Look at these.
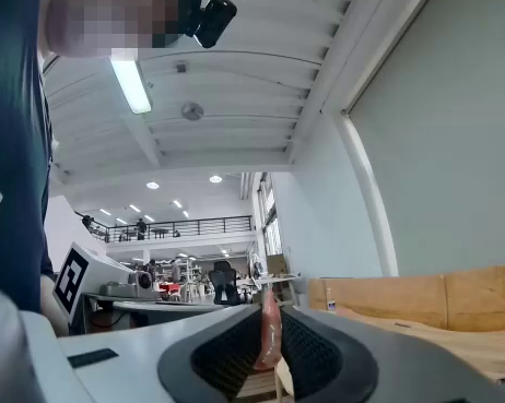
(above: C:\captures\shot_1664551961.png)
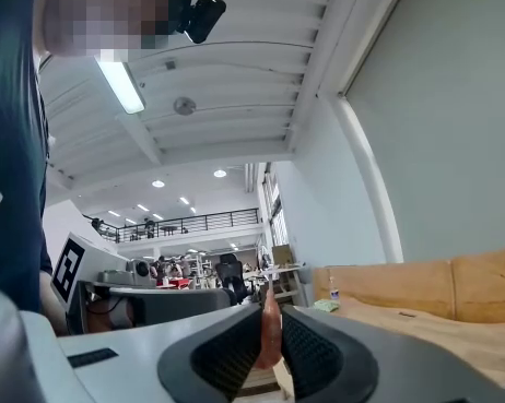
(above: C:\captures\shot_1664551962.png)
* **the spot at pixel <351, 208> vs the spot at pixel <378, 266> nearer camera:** The spot at pixel <378, 266>.
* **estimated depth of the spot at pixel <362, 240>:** 1.10 m.
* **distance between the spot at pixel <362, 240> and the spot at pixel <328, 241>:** 0.61 m.
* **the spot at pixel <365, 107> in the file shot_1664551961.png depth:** 1.25 m.
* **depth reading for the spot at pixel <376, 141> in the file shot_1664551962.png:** 1.09 m.
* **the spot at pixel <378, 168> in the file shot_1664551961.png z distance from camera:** 1.16 m.
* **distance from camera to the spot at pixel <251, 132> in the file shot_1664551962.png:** 2.49 m.
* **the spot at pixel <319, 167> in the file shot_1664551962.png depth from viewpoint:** 1.81 m.
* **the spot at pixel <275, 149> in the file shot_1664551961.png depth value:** 2.72 m.
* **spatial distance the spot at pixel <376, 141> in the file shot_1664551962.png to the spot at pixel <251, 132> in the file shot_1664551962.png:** 1.79 m.
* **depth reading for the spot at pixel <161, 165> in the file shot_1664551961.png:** 2.43 m.
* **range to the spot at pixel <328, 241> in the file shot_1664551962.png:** 1.69 m.
